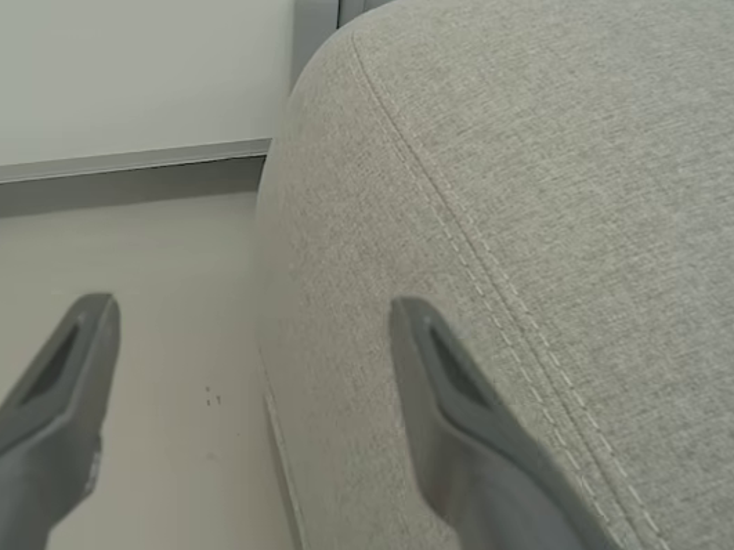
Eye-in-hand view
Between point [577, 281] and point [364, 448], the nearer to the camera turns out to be point [577, 281].
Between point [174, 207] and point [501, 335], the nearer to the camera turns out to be point [501, 335].
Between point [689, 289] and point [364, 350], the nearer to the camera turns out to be point [689, 289].
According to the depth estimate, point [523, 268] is 21.9 centimetres from the camera.
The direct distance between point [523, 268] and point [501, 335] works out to 2.2 centimetres.
